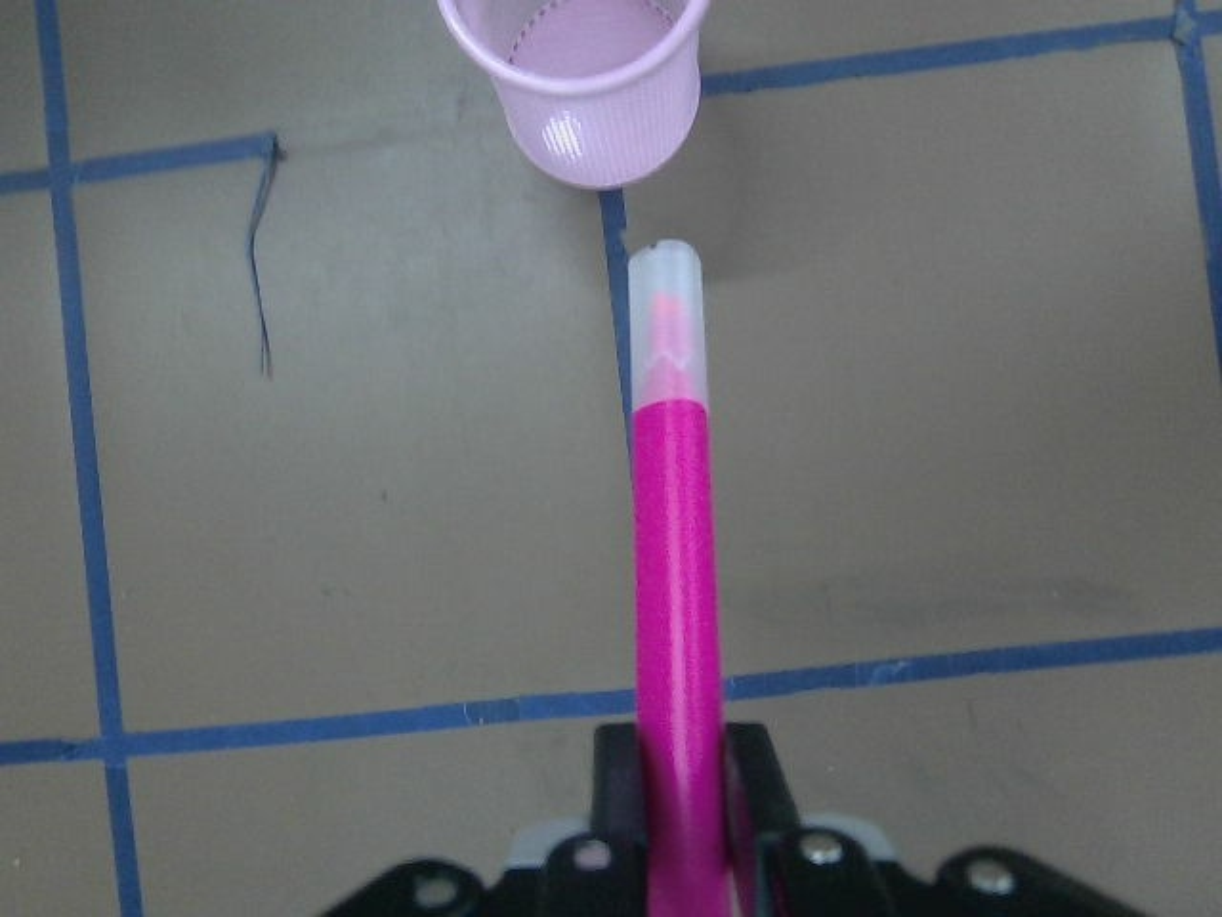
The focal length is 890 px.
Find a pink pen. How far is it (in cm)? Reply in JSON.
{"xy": [673, 482], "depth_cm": 16.3}
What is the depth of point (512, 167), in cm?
37.4
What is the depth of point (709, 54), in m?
0.37
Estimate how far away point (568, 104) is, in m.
0.28
